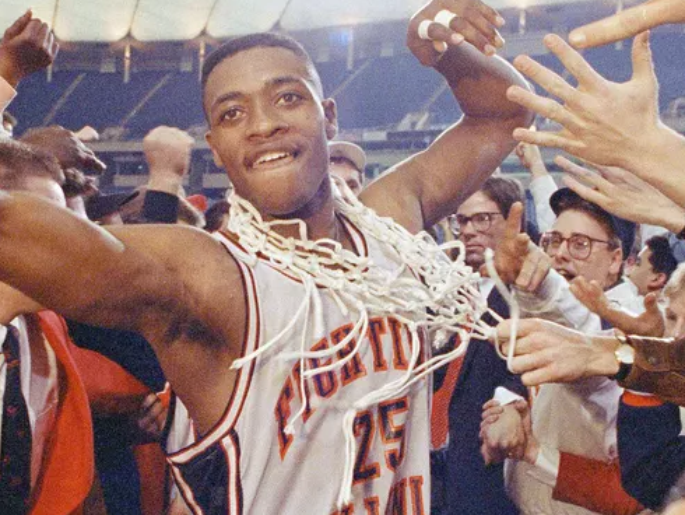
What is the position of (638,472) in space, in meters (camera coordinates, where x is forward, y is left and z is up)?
(2.86, -0.93, -0.68)

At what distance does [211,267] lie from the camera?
2.04 metres

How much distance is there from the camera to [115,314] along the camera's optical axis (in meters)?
1.78

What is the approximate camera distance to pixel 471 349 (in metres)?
4.23

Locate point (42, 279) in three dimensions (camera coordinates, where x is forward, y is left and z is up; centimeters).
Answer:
(160, 54, -4)

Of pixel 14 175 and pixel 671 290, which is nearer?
pixel 14 175

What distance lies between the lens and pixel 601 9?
19182mm

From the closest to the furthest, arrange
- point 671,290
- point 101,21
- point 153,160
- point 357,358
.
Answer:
point 357,358
point 671,290
point 153,160
point 101,21

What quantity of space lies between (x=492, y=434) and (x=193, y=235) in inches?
70.0

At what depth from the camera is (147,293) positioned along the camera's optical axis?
1.84m

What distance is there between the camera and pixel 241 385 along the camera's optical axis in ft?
6.60

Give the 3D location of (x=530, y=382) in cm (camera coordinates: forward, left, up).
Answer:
(205, -42, -28)

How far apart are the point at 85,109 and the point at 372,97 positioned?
7000 millimetres

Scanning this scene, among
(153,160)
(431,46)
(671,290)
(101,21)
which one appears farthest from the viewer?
(101,21)

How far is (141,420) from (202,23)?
16.9 m

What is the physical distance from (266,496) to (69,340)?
44.2 inches

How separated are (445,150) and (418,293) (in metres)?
0.76

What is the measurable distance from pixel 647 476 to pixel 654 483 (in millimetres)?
29

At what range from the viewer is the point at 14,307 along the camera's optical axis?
88.7 inches

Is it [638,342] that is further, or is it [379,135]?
[379,135]

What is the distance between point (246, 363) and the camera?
2.01 meters

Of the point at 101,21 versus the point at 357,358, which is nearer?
the point at 357,358

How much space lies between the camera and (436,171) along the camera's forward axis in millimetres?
2918
